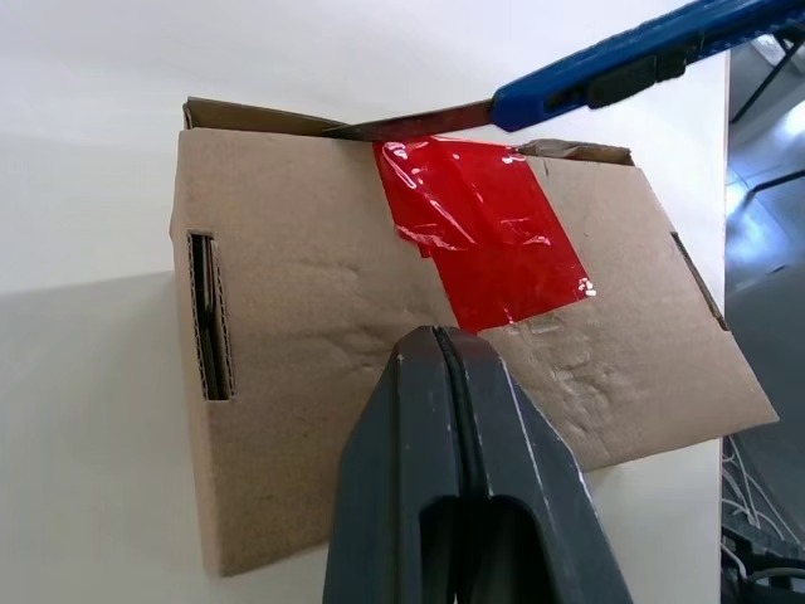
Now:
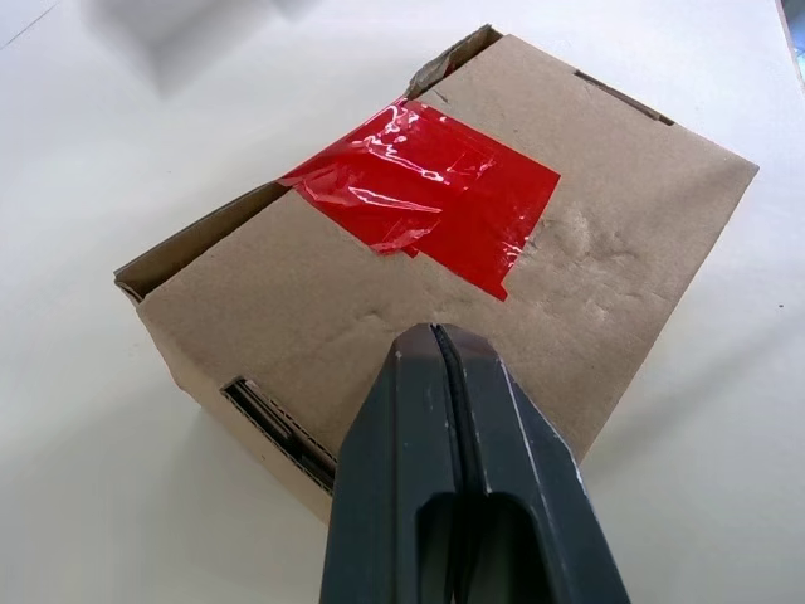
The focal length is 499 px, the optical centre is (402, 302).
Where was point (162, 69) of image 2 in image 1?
out of view
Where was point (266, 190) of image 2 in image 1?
moved
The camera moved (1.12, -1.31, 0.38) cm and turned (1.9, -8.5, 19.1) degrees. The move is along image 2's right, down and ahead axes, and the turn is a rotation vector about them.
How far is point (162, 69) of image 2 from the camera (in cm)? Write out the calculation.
In image 1: out of view, so can't triangulate
Estimated depth ≈ 24.9 cm
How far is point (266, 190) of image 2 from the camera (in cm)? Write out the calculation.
In image 1: it moved, so can't triangulate
Estimated depth ≈ 11.9 cm
